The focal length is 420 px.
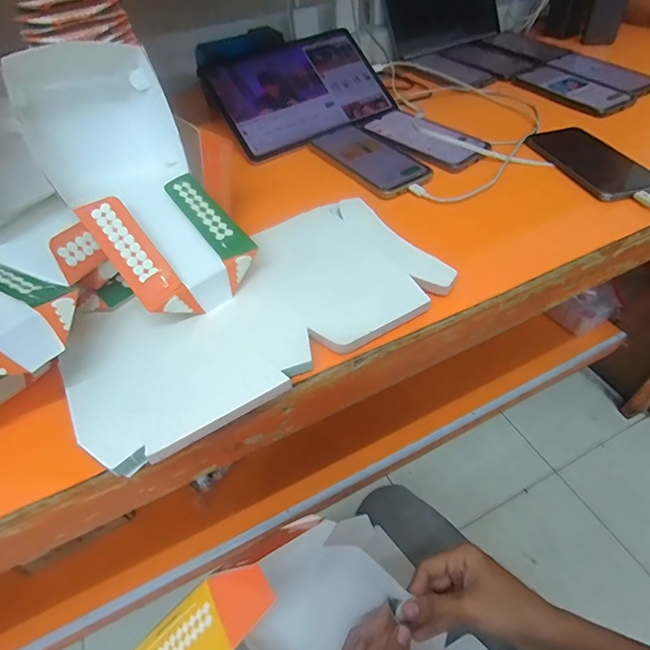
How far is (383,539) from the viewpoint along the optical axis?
532 mm

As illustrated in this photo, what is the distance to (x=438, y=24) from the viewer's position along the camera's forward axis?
31.60 inches

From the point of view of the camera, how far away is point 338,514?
1.048 meters

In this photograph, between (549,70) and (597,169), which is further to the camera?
(549,70)

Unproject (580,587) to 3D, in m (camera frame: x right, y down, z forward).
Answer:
(0.551, 0.565, 0.896)

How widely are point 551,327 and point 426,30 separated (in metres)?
0.778

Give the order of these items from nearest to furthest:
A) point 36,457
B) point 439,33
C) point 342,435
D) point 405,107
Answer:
point 36,457
point 405,107
point 439,33
point 342,435

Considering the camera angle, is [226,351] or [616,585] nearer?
[226,351]

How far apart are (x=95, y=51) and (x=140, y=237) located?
0.170m

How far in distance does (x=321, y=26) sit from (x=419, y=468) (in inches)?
39.85

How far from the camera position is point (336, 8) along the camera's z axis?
728 millimetres

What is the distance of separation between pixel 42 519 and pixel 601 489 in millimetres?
1176

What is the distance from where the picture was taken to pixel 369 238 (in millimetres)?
412

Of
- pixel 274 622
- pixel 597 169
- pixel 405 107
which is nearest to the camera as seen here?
pixel 274 622

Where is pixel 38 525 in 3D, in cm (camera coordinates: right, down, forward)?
(-20.2, 14.1, 29.3)

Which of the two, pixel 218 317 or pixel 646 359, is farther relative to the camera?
pixel 646 359

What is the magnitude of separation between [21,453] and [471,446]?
1.038 m

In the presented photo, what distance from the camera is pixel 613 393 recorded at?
1.189 metres

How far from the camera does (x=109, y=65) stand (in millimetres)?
362

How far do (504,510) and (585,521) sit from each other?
184 mm

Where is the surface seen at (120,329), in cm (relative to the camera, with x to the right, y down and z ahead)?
(-17.4, 0.4, 35.3)

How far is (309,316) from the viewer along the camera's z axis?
351 millimetres

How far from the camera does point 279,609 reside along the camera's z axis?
0.394 m
